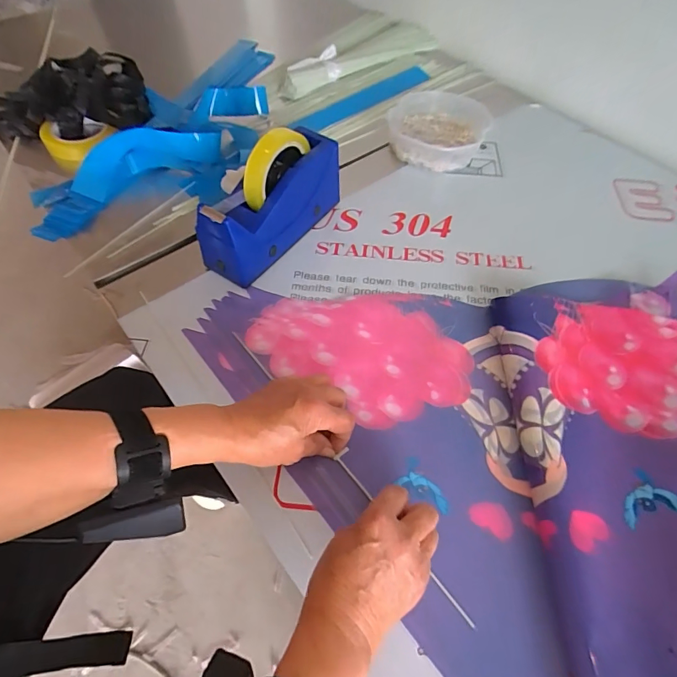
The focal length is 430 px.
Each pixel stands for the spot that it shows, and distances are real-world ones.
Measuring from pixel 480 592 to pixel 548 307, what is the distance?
1.001 feet

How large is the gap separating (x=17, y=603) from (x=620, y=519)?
477mm

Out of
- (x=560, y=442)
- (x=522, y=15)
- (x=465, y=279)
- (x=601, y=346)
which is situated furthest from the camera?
(x=522, y=15)

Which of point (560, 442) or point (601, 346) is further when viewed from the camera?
point (601, 346)

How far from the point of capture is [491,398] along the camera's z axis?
45.2 centimetres

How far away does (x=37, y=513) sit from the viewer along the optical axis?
0.262 meters

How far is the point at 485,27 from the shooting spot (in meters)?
0.917

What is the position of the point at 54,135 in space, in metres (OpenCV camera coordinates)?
(-0.432, -0.309, 0.656)

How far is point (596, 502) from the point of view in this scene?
369 mm

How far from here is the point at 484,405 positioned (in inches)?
17.63

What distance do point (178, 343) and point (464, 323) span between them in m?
0.329

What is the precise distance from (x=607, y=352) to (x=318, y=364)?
1.040 ft

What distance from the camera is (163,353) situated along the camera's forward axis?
481mm

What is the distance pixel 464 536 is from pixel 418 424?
0.108 metres

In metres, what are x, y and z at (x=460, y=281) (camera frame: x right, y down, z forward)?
(0.153, -0.071, 0.539)

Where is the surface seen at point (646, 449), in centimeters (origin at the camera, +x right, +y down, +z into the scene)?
(28.8, 10.4, 40.2)

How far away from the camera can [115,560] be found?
2.454ft

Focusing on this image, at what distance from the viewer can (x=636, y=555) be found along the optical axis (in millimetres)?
346

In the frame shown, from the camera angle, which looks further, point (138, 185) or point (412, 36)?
point (412, 36)

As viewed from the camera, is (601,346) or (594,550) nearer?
(594,550)

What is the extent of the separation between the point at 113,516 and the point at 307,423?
6.09 inches

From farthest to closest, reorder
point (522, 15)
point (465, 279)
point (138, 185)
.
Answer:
point (522, 15), point (138, 185), point (465, 279)

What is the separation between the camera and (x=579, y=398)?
0.428 meters
